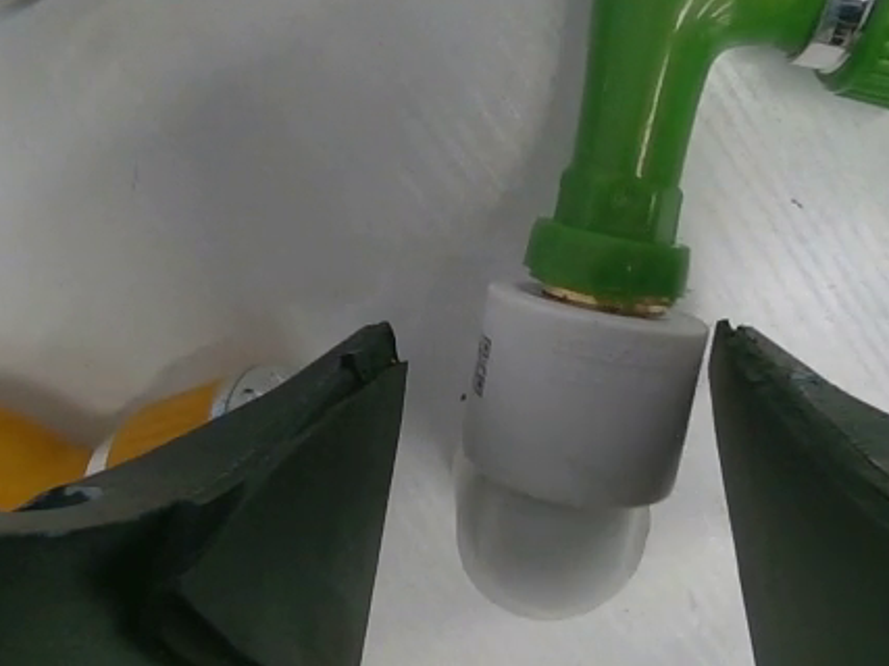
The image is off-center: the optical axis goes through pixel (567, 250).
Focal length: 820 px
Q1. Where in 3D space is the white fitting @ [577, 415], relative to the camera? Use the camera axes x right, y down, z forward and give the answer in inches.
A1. (0.1, 1.0, 4.8)

